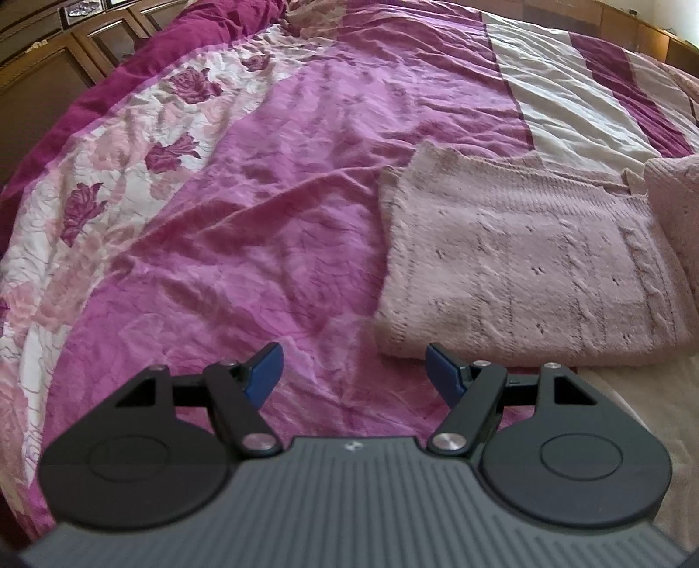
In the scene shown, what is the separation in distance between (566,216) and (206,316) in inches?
13.36

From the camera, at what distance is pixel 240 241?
0.951 ft

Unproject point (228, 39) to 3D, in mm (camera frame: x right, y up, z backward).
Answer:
(-350, 635, -686)

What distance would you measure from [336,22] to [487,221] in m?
0.93

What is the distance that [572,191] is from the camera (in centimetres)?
30.1

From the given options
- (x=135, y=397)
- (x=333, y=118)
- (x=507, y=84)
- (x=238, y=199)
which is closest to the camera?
(x=135, y=397)

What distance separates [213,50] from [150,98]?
0.886ft

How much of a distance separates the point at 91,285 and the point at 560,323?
16.78 inches

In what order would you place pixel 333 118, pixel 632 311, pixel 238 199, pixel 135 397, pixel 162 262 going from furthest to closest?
pixel 333 118 → pixel 238 199 → pixel 162 262 → pixel 632 311 → pixel 135 397

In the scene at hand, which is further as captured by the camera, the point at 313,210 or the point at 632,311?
the point at 313,210

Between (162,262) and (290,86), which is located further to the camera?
(290,86)

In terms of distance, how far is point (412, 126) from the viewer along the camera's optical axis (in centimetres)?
39.7

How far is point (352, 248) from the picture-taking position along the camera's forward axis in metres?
0.27

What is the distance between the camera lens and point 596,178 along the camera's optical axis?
31.9 cm

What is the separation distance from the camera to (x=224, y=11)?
697mm

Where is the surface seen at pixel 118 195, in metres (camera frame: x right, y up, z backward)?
(-0.312, 0.096, -0.339)

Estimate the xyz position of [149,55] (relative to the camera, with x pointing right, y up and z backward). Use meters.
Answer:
(-0.441, 0.458, -0.479)

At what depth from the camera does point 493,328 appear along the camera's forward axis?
195 mm

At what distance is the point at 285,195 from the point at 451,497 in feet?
0.96

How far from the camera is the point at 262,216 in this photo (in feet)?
0.98

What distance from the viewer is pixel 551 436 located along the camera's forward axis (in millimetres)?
54

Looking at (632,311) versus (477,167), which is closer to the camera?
(632,311)

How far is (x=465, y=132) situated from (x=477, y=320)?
0.968ft
